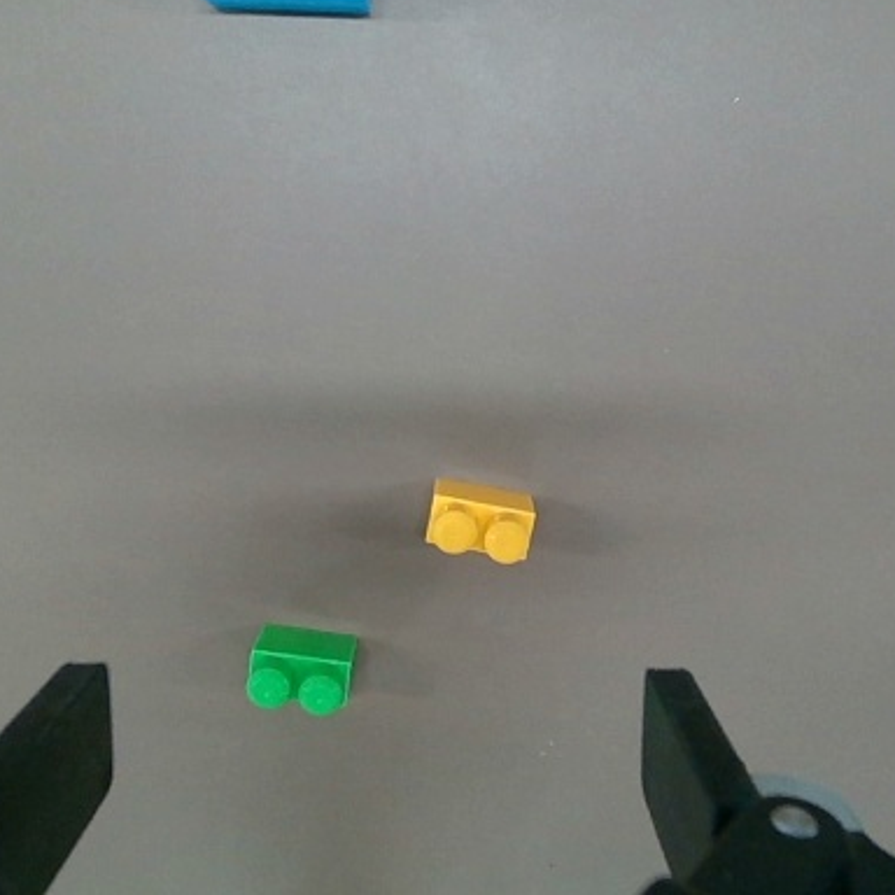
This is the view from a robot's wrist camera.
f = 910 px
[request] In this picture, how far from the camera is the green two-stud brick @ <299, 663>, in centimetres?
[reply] 55.6cm
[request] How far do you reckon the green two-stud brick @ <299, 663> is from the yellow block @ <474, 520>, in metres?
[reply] 0.142m
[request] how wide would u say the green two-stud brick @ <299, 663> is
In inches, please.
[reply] 2.5in
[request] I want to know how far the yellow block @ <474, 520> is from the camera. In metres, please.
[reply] 0.539m
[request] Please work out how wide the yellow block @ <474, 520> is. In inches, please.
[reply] 1.6in
